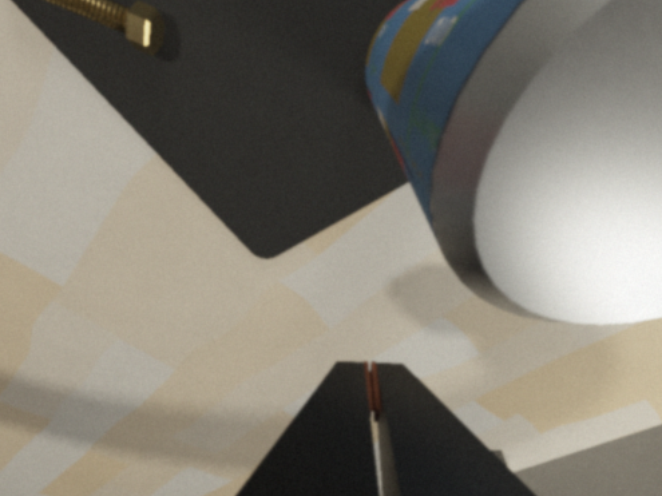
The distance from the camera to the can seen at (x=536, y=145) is 3.4 cm.
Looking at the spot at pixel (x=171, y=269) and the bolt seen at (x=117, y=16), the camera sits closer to the bolt seen at (x=117, y=16).
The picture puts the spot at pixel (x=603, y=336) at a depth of 24.5 cm.
